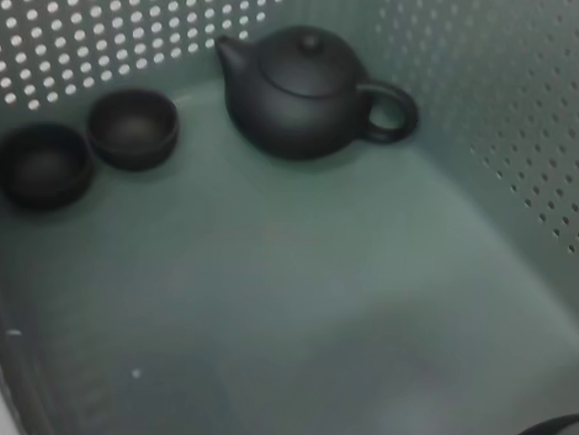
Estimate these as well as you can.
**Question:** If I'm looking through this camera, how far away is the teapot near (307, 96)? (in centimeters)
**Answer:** 38.6 centimeters

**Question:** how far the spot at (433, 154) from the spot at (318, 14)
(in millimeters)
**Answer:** 104 millimeters

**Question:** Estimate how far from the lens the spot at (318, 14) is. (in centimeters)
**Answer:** 42.5 centimeters

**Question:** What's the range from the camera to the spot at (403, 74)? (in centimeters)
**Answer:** 41.2 centimeters

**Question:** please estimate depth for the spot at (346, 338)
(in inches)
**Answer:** 14.2 inches

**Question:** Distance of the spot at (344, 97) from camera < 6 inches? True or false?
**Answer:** False

